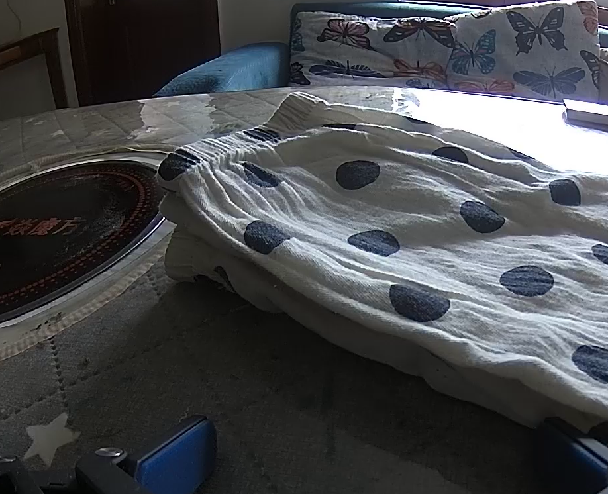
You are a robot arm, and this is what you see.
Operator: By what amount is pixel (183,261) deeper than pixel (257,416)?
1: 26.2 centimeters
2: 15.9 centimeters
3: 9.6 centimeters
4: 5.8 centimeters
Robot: 4: 5.8 centimeters
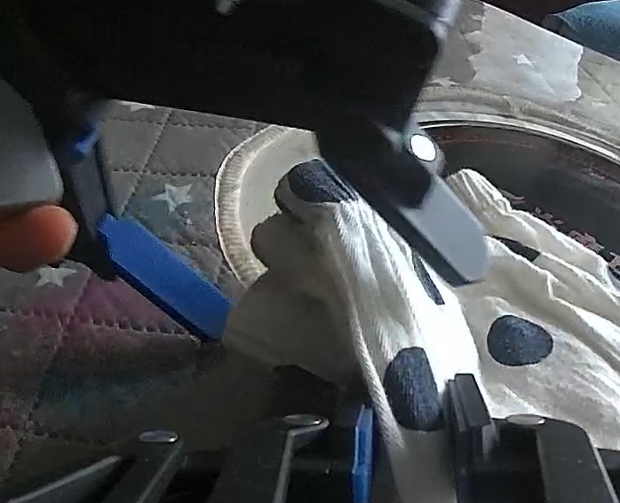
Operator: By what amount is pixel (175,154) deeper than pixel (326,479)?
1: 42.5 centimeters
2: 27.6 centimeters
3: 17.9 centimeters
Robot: 2: 27.6 centimeters
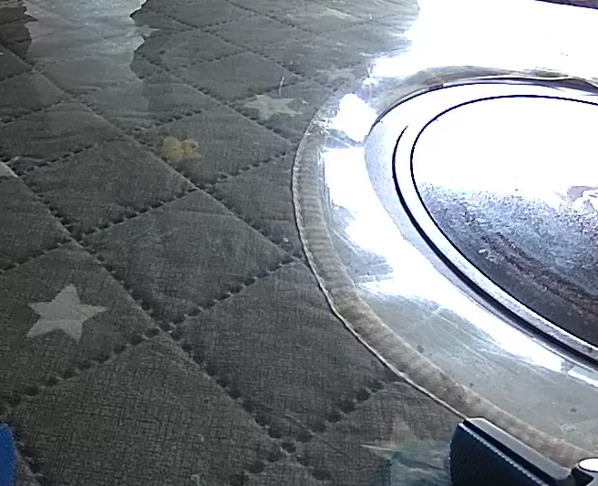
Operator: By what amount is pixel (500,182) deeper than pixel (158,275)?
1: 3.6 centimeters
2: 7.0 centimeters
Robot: 2: 7.0 centimeters
